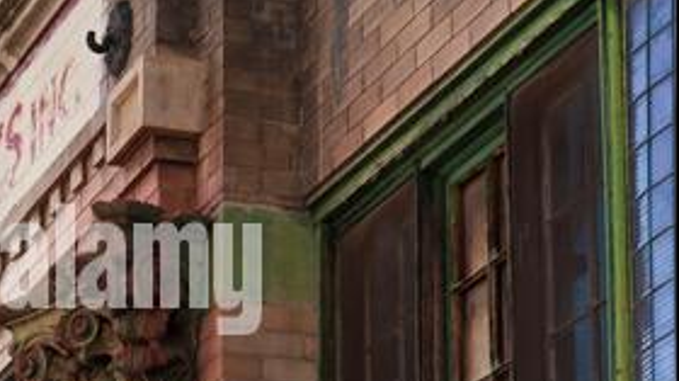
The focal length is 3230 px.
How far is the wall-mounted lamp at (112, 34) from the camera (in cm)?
1538.3
